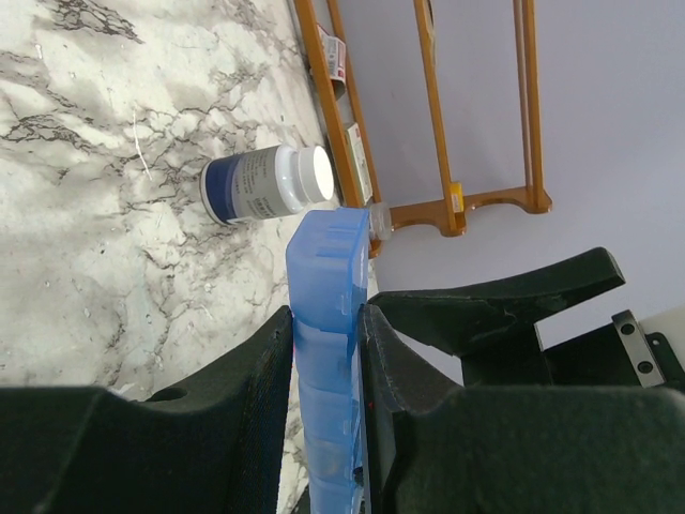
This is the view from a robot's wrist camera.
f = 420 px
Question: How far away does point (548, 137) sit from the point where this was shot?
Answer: 72.2 cm.

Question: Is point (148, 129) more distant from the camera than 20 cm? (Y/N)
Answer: Y.

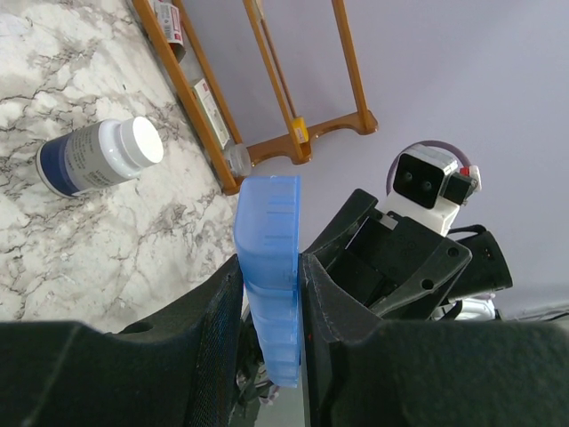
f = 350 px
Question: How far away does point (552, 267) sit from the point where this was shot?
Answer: 77.4 cm.

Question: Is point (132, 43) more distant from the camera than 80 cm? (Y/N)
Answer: N.

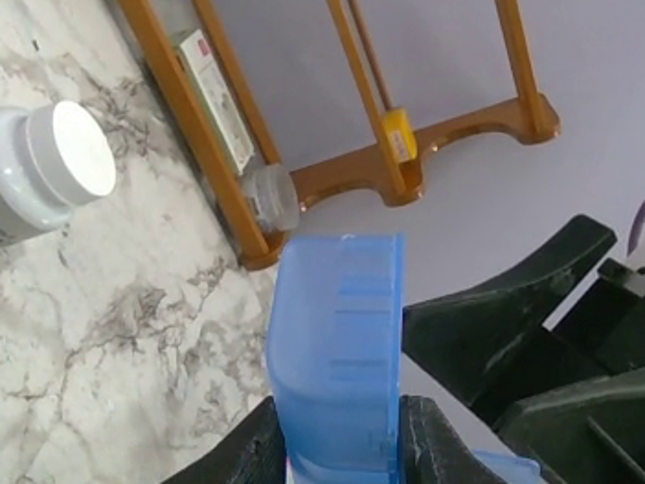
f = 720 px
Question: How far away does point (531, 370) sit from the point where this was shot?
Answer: 29.7 cm.

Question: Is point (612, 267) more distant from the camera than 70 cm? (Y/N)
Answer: N.

